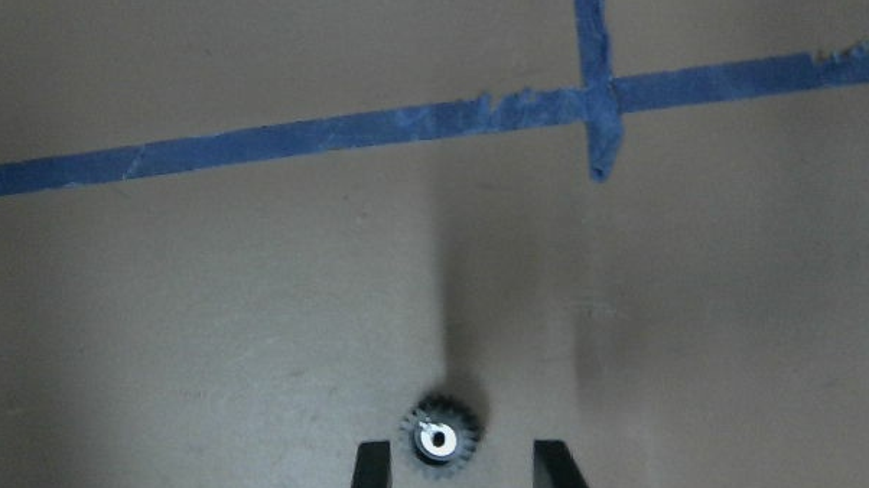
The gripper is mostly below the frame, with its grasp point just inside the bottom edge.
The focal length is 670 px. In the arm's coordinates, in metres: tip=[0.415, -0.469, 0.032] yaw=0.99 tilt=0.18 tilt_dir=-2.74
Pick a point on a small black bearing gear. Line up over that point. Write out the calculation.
Small black bearing gear: at (438, 438)
Going straight down, the gripper lands at: (471, 445)
Offset right in the image ≈ -0.010 m
Offset up in the image ≈ 0.002 m
Image right, in the arm's axes = (cos(yaw), sin(yaw)) = (cos(0.99), sin(0.99)) = (0.549, 0.836)
Image up, in the arm's axes = (-sin(yaw), cos(yaw)) = (-0.836, 0.549)
Move = offset right * image right + offset up * image up = -0.010 * (0.549, 0.836) + 0.002 * (-0.836, 0.549) = (-0.007, -0.007) m
New position = tip + move = (0.415, -0.469) + (-0.007, -0.007) = (0.408, -0.476) m
Distance to move = sqrt((-0.007)^2 + (-0.007)^2) = 0.010 m
Already lined up (within 0.02 m)? 0.010 < 0.02, so yes
